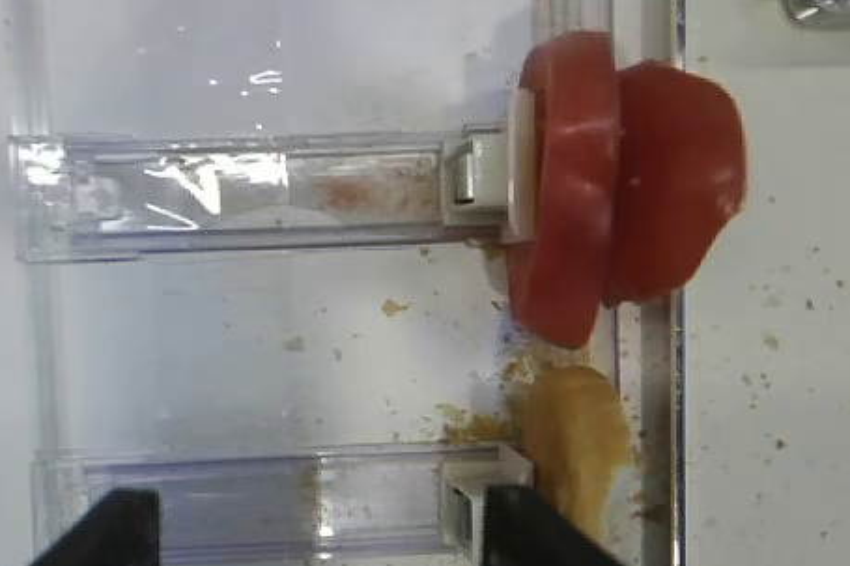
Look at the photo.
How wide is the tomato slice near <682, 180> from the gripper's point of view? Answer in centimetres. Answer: 2.9 centimetres
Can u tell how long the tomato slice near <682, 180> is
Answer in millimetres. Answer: 54 millimetres
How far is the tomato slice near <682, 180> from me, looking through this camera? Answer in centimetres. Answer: 22.2 centimetres
